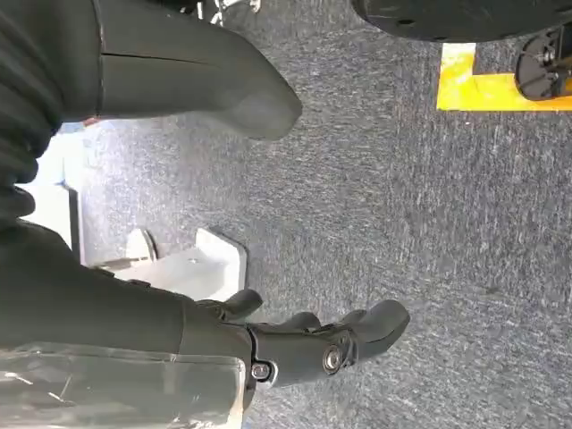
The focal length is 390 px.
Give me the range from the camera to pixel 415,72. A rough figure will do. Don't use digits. Seventy-three centimetres
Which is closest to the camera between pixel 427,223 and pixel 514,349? Pixel 514,349
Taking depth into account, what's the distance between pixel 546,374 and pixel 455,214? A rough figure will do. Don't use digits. Thirty centimetres
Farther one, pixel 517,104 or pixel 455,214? Pixel 455,214
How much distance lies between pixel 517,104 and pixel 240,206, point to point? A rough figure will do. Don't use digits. Seventy-nine centimetres
